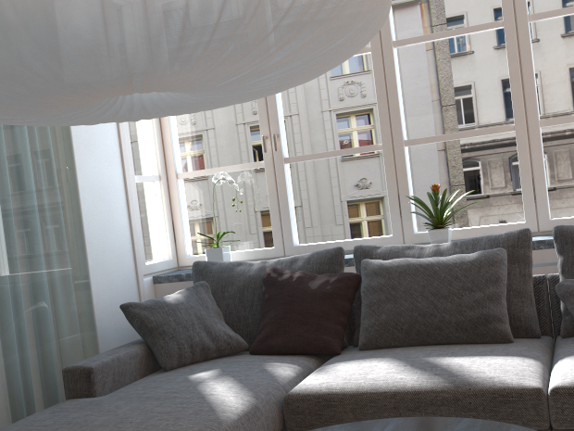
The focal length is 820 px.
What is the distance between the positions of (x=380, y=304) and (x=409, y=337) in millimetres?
197

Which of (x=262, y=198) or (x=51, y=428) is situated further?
(x=262, y=198)

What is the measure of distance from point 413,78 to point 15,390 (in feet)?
191

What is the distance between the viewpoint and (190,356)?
3.73 metres

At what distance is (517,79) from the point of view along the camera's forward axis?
4.22 meters

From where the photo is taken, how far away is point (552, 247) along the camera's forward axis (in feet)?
12.8

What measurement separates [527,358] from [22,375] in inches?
82.0

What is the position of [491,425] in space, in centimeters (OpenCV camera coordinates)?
(54, 56, 217)

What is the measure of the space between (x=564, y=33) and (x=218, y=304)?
185 feet

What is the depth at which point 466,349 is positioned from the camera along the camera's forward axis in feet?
11.0

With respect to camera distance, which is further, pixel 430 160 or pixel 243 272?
pixel 430 160

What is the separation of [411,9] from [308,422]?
59.1 m

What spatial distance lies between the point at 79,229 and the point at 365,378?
1.68 meters

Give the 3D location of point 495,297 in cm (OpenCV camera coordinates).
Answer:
(88, 35, 350)

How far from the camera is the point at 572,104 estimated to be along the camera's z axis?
5571cm

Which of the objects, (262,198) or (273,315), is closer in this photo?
(273,315)

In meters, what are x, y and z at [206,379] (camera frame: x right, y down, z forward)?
(-0.33, 0.68, 3.35)

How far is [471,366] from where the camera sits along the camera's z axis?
308cm

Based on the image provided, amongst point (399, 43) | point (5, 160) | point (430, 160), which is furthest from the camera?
point (430, 160)

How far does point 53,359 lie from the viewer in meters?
3.68

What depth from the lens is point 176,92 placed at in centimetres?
219

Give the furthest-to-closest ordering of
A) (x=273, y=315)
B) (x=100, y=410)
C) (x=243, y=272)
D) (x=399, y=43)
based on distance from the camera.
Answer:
(x=399, y=43) > (x=243, y=272) > (x=273, y=315) > (x=100, y=410)

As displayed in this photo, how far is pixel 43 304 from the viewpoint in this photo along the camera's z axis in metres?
3.66
